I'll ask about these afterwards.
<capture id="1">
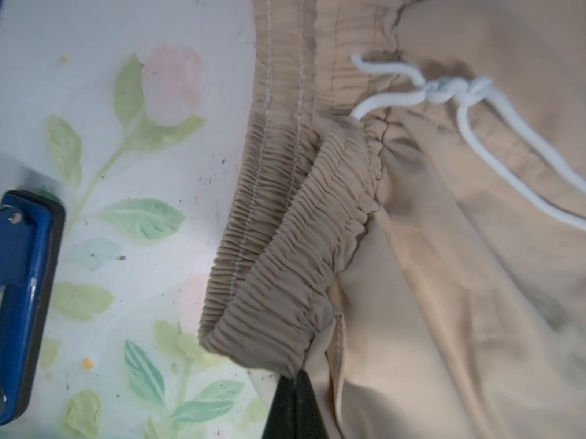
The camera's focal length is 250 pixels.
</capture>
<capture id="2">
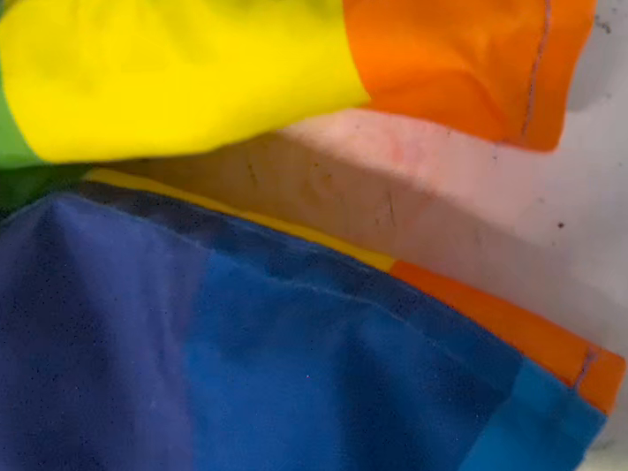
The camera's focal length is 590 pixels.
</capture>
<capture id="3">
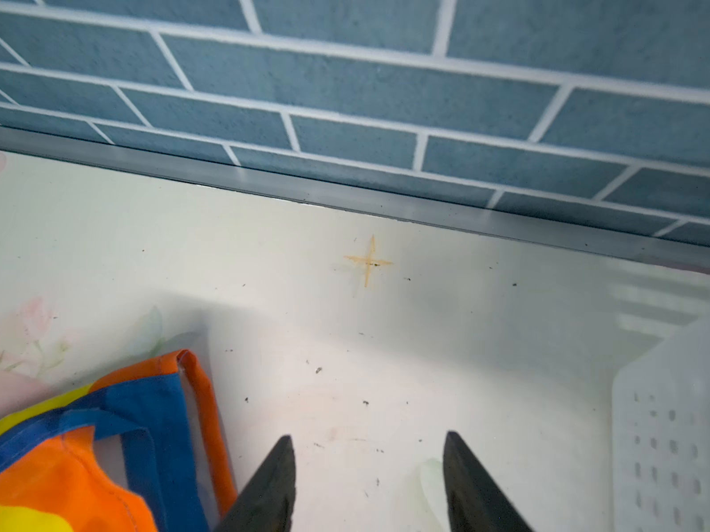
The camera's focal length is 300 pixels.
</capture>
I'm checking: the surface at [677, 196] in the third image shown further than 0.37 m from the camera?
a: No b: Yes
a
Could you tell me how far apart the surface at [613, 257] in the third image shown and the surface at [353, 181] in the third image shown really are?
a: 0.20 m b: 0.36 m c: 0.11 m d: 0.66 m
a
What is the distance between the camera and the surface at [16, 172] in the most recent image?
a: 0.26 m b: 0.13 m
a
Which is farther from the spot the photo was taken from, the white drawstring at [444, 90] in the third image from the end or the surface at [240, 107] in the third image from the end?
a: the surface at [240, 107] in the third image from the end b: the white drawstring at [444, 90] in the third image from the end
a
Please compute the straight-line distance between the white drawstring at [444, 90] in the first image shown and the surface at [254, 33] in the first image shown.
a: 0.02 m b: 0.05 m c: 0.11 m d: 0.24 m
c
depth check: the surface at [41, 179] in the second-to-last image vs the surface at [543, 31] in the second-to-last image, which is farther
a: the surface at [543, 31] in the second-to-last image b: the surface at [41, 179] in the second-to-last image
b
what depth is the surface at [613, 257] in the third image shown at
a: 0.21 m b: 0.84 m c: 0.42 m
a
